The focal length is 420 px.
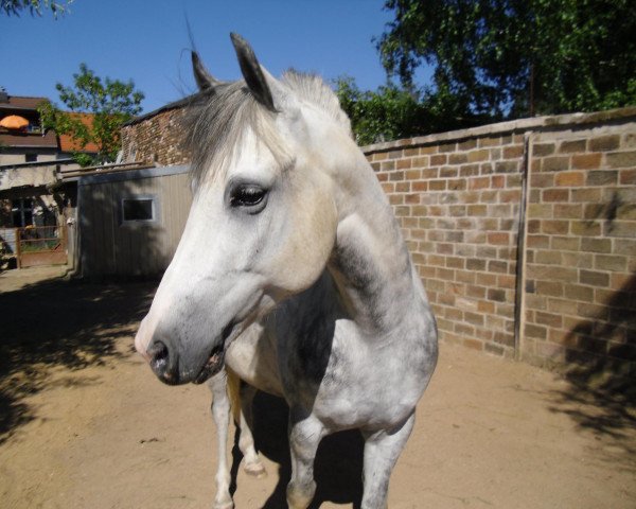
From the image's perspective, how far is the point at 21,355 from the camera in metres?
5.57

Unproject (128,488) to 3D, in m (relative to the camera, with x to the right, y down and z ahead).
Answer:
(-1.30, 1.60, 2.87)

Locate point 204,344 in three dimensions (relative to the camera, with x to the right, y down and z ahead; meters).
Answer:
(-0.29, 0.23, 1.08)

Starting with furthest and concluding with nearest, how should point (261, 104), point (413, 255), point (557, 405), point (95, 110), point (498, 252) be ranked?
1. point (95, 110)
2. point (413, 255)
3. point (498, 252)
4. point (557, 405)
5. point (261, 104)

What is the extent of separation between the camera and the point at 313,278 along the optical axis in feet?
4.01

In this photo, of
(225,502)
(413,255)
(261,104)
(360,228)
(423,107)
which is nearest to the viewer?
(261,104)

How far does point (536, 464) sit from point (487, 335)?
6.70ft

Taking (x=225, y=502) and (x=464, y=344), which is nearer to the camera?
(x=225, y=502)

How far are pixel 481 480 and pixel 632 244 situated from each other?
98.7 inches

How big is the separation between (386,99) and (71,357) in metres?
10.7

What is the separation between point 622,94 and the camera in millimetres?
7766

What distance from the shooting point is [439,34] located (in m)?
10.7

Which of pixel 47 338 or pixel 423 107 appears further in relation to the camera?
pixel 423 107

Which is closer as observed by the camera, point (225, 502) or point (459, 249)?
point (225, 502)

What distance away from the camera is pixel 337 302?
162 centimetres

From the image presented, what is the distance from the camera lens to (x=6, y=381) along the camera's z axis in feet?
15.6

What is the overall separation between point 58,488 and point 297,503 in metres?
2.07

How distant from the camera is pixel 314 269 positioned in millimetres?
1209

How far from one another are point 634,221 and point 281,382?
3613mm

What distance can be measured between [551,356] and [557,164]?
1997mm

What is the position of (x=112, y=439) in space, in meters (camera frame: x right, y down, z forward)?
(-1.73, 1.56, 3.53)

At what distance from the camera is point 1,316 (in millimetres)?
7727

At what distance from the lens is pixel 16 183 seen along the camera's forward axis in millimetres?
18547
